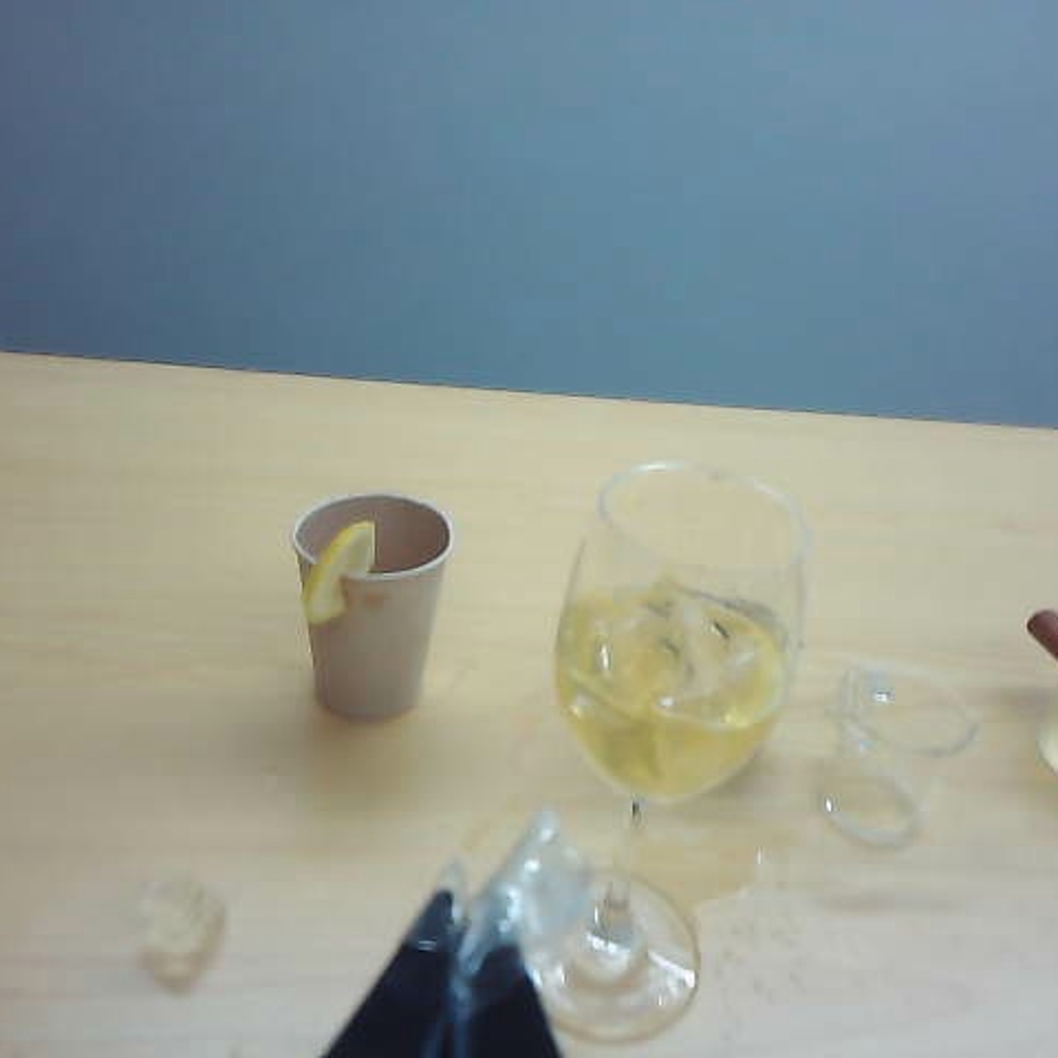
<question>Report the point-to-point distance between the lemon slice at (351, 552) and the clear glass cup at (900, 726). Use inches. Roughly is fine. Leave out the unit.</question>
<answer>12</answer>
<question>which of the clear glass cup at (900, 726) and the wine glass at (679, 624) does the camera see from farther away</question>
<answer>clear glass cup</answer>
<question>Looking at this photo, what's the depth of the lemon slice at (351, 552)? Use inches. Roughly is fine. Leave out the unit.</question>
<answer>17</answer>
